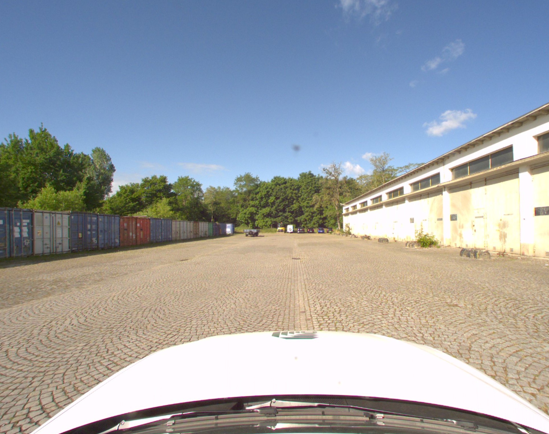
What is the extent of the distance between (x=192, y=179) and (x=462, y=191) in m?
74.9

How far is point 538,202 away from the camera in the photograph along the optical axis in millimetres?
10431

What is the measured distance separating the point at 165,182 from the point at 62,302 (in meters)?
63.5

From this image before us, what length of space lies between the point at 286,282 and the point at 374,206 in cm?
2742

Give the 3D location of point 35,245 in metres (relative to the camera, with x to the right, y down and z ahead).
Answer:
(-12.93, 1.58, 15.82)

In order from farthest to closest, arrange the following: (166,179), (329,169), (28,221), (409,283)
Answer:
1. (166,179)
2. (329,169)
3. (28,221)
4. (409,283)

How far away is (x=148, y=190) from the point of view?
6400 centimetres

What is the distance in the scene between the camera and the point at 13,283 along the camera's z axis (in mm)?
8702

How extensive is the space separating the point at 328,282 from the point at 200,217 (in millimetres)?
75519

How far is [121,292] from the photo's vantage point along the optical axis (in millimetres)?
7037

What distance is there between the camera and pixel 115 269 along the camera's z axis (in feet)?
38.3

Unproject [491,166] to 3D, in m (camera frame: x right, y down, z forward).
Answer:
(10.74, -2.44, 13.10)

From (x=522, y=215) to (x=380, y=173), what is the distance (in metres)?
48.4

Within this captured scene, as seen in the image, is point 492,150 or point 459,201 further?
point 459,201

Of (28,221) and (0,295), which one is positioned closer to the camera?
(0,295)

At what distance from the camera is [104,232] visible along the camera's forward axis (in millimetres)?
21535

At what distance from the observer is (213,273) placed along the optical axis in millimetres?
9535

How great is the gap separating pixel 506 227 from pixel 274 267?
10819 millimetres

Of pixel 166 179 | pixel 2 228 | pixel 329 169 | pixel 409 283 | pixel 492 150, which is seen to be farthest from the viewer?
pixel 166 179

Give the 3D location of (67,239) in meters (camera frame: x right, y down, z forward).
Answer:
(-12.83, 1.42, 18.07)

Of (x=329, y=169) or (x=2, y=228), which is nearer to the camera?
(x=2, y=228)

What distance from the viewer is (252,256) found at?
602 inches

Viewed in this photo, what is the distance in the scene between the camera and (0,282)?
887 cm
